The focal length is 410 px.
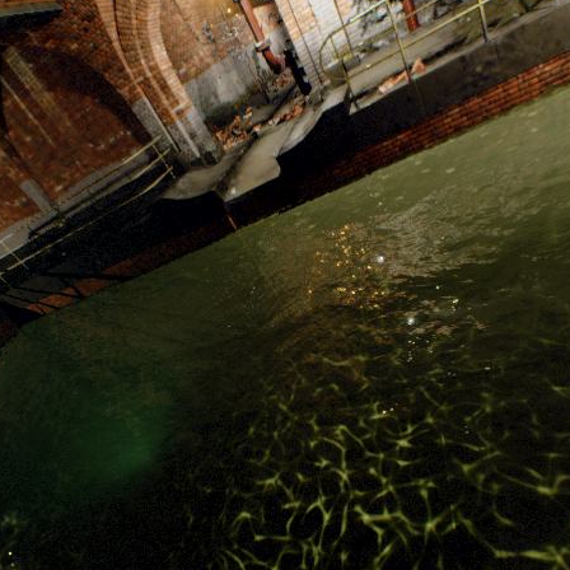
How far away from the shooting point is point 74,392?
14441mm

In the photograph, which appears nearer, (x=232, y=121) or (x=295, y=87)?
(x=232, y=121)

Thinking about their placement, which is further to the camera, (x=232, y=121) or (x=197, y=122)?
(x=232, y=121)

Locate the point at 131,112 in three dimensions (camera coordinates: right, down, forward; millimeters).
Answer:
(-4095, -4521, 11298)

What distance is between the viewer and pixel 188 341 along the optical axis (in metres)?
12.7

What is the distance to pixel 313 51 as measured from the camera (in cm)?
972

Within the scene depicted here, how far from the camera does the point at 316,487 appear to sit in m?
8.03

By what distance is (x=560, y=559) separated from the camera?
17.6ft

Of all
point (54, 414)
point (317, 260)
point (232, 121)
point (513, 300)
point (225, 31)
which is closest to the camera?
point (513, 300)

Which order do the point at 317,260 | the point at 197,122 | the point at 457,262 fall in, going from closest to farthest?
the point at 457,262
the point at 317,260
the point at 197,122

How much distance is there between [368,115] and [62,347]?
12388 millimetres

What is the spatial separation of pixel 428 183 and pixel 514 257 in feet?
8.59

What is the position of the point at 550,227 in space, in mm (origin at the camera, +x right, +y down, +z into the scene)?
(5489, -1146, 8777)

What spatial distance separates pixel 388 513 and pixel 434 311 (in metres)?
4.70

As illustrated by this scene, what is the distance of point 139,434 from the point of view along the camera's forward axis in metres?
12.1

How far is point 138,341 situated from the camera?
43.1 ft

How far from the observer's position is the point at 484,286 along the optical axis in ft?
30.7

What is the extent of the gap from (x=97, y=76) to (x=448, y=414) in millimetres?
11620

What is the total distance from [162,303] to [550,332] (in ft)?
31.7

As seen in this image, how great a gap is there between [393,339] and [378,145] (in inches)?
169

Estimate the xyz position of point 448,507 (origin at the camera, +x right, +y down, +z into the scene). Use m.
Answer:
(2.69, 3.67, 6.42)

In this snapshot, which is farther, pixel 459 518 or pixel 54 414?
pixel 54 414

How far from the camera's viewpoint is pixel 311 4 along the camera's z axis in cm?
918
